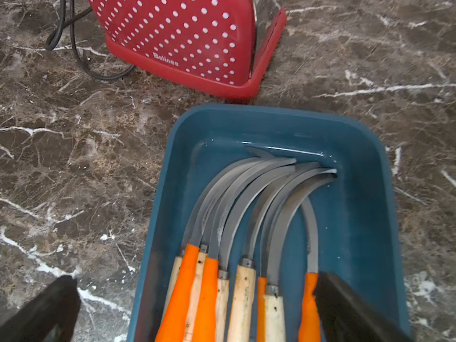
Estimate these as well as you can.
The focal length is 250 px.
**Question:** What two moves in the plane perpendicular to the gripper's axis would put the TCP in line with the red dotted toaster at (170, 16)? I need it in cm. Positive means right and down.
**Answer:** [-3.5, -8.6]

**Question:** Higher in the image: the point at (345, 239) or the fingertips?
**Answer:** the point at (345, 239)

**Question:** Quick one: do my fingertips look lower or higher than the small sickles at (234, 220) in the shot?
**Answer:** lower

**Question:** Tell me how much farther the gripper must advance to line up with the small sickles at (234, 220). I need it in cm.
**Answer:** 18.3

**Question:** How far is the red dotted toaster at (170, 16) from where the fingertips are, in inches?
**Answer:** 11.0

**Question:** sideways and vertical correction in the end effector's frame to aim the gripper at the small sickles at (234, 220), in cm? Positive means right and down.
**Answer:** [4.6, 13.3]

